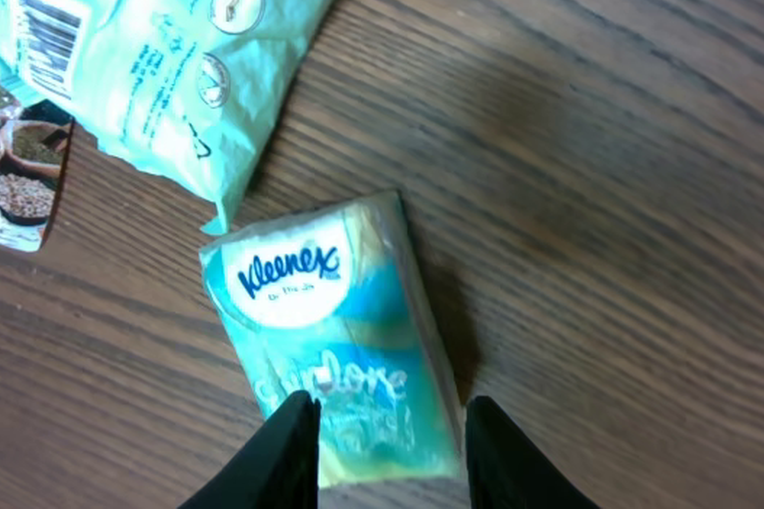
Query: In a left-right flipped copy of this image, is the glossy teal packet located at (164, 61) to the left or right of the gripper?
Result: Right.
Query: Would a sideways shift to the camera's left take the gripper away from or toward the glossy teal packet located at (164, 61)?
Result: Toward.
